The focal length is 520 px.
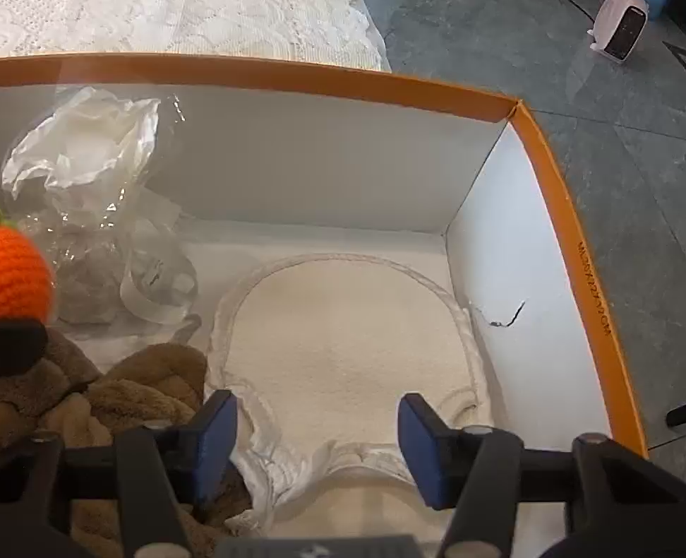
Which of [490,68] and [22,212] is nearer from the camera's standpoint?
[22,212]

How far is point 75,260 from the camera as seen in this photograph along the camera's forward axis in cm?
19.2

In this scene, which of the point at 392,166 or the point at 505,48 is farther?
the point at 505,48

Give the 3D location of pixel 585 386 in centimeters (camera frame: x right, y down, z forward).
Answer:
(9.0, 3.9, 17.9)

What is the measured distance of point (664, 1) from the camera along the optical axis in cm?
173.2

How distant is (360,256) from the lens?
0.280 meters

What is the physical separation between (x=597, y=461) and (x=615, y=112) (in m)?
1.470

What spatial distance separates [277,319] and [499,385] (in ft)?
0.357

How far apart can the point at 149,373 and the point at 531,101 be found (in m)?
1.211

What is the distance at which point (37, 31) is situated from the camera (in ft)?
1.166

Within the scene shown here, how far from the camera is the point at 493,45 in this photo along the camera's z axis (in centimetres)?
128.9

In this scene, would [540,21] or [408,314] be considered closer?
[408,314]

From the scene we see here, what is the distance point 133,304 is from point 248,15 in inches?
11.98

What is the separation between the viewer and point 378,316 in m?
0.259

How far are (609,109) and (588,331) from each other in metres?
1.353

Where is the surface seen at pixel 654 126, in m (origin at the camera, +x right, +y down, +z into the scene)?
(0.905, -0.439, 1.299)

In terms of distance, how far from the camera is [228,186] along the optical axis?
259 millimetres

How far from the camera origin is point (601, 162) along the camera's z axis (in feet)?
3.701

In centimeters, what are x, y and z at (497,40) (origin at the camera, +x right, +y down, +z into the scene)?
(43.0, -65.2, 131.1)

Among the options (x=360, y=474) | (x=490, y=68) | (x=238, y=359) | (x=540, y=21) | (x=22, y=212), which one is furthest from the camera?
(x=540, y=21)

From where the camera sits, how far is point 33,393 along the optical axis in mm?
161

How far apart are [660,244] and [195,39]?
1055 millimetres

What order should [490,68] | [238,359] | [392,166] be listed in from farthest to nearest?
[490,68] > [392,166] > [238,359]
